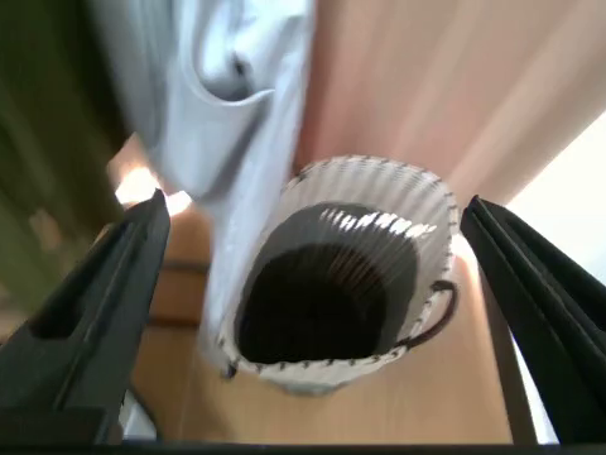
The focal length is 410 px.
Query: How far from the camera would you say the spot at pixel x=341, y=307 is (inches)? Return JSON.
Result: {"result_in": 41.7}
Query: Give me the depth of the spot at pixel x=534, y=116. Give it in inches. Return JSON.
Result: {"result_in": 36.6}
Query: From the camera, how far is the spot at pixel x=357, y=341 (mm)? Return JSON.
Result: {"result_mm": 1023}
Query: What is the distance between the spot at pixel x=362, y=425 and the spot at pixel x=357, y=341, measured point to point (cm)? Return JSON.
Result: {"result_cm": 19.0}
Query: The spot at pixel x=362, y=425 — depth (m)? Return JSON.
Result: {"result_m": 0.967}
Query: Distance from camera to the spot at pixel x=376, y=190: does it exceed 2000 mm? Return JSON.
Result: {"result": false}
